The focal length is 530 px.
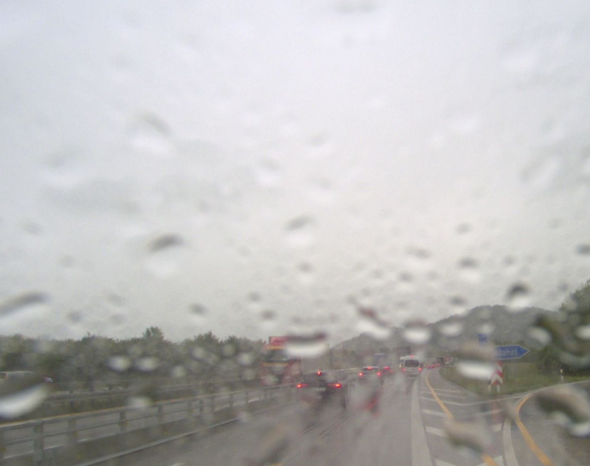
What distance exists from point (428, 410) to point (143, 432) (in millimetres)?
19634

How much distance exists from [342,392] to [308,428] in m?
1.63

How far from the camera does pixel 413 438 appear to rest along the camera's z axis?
1009 centimetres

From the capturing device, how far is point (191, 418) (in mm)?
12854

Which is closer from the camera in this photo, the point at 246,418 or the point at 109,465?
the point at 109,465

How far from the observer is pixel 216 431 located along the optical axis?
46.3ft

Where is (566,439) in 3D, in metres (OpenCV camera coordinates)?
(13.66, 9.99, 23.51)

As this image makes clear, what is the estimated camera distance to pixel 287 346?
40.8m

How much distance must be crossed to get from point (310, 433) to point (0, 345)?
54.6m

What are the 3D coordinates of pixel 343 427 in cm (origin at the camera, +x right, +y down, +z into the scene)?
(156, 626, 1682)

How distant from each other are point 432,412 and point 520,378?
198 inches

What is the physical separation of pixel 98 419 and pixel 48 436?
1.82 m

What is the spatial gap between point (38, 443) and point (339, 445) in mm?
11222

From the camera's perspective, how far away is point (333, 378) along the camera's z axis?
686 inches

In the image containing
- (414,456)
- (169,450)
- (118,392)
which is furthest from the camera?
(169,450)

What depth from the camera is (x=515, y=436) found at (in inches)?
969

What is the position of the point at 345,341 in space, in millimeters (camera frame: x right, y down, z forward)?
(1731, 3583, 17743)

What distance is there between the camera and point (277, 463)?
797cm

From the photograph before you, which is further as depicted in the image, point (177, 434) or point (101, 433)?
point (177, 434)

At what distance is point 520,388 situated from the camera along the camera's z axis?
25490mm

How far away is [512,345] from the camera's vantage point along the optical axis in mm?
33818

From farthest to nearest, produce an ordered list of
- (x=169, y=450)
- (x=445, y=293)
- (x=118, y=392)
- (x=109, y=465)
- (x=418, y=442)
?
(x=445, y=293) → (x=169, y=450) → (x=118, y=392) → (x=418, y=442) → (x=109, y=465)

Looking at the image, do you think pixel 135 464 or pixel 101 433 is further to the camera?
pixel 135 464
